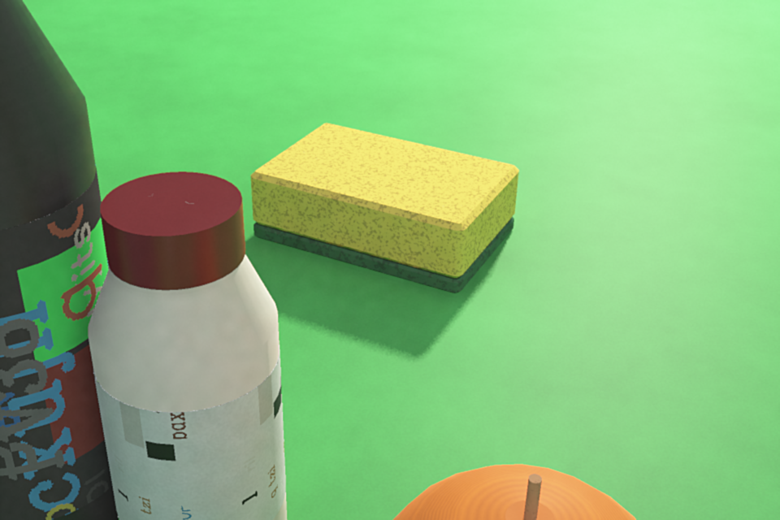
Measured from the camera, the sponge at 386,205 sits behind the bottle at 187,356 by 6.1 inches.
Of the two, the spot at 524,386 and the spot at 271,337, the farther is the spot at 524,386.
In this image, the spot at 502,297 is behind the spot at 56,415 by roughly 5.2 inches.
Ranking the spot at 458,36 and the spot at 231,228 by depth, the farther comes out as the spot at 458,36.
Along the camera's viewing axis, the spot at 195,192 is 8.5 inches out.
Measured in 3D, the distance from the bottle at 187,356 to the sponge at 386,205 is 6.5 inches.
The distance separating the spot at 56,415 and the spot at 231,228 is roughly 2.7 inches.
